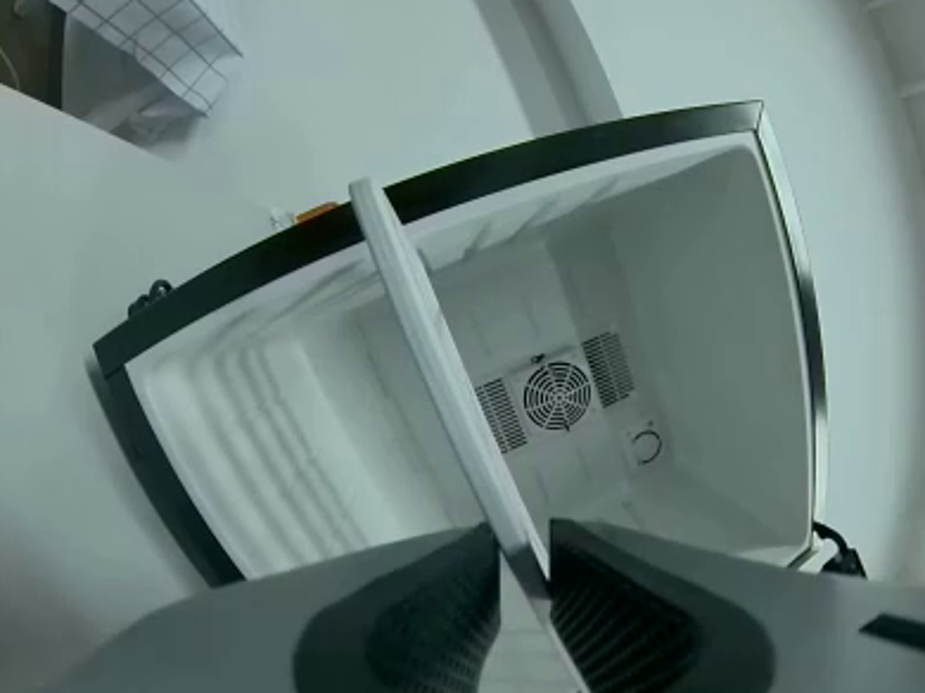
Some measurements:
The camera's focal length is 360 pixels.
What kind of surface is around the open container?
It is surrounded by a plain, smooth, pale surface.
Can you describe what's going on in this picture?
A gripper with two dark, ridged fingers is holding a long, thin, pale piece over an open container with a dark rim. The inside of the container is pale and empty-looking, with a round vent and slotted panels on its inner wall. A piece of white cloth or paper with a dark grid pattern is in the top left corner.
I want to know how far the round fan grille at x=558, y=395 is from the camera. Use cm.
42.0 centimeters
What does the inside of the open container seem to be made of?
Smooth, pale plastic
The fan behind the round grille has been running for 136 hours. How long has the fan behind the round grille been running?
136 hours
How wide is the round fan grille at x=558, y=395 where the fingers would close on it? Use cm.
8.1 centimeters
